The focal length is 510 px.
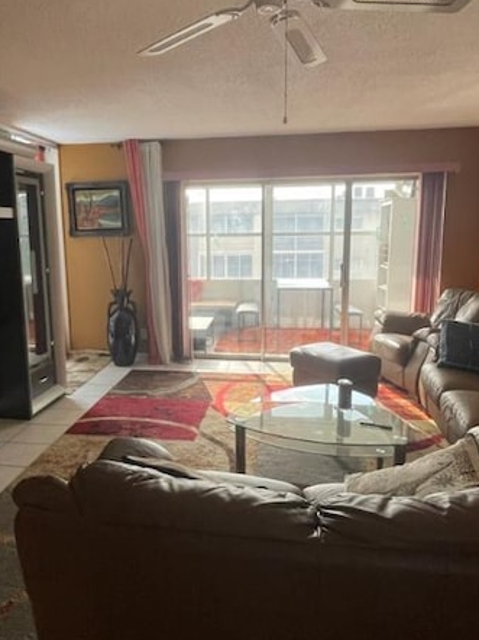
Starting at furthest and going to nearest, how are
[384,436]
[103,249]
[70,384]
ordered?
1. [103,249]
2. [70,384]
3. [384,436]

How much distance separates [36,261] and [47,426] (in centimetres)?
137

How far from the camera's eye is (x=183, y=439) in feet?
11.5

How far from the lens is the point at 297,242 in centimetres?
555

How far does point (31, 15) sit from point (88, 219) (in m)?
3.45

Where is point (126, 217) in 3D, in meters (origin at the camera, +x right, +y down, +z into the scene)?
(-1.23, -1.11, 5.38)

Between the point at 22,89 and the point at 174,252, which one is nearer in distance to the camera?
the point at 22,89

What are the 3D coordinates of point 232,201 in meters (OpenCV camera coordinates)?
(-0.10, -1.29, 5.52)

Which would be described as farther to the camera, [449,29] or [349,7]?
[449,29]

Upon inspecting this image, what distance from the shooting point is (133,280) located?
560cm

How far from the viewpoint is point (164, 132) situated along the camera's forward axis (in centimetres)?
480

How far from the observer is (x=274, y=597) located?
3.72 feet

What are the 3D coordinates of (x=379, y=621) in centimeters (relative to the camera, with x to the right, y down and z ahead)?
(30, 65, 112)

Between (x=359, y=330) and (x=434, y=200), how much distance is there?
5.16 feet

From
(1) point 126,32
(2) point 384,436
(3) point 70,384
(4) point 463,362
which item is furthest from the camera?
(3) point 70,384

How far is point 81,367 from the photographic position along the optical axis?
5.27 metres

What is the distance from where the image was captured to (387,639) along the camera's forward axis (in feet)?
3.71

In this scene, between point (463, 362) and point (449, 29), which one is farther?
point (463, 362)

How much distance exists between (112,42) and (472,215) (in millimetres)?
3849

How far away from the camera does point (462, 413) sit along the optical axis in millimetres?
2987

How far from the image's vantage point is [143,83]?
10.2 feet

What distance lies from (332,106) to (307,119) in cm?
49

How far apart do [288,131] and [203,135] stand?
33.1 inches
